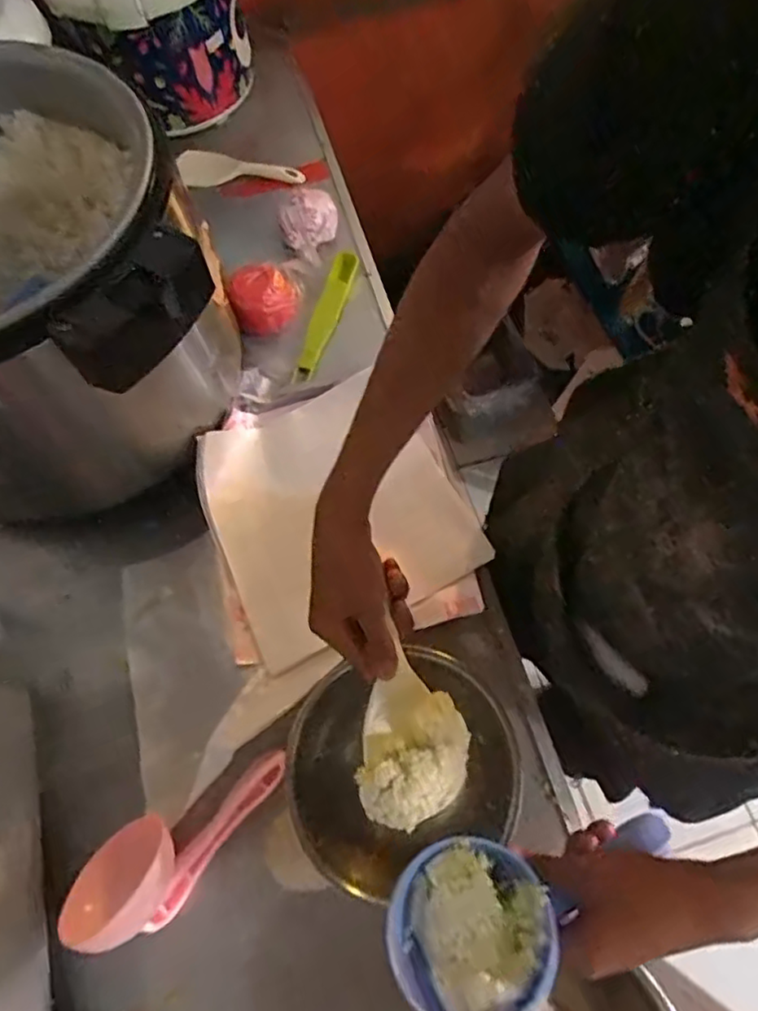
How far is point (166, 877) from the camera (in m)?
0.501
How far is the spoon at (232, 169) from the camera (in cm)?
92.4
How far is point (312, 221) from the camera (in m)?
0.820
